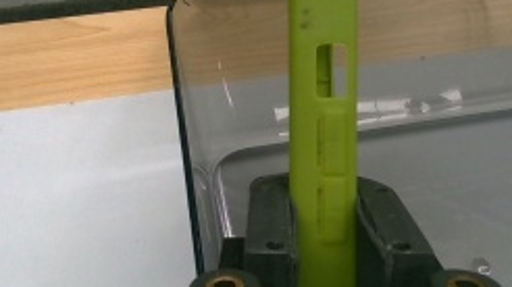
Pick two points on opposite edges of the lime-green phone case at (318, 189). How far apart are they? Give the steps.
Actual size ≈ 1.4 cm
Edges: (290, 189), (356, 189)
Size in pixels = 356 - 290 = 66 px
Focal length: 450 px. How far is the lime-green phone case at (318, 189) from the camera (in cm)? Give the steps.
Distance = focal length · actual size / size in pixels = 450 · 1.4 / 66 = 9.5 cm
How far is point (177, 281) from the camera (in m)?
0.20
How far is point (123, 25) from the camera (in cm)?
30.4
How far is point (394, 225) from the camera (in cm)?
8.6
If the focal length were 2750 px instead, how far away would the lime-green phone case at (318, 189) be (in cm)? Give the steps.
Distance = focal length · actual size / size in pixels = 2750 · 1.4 / 66 = 58.3 cm
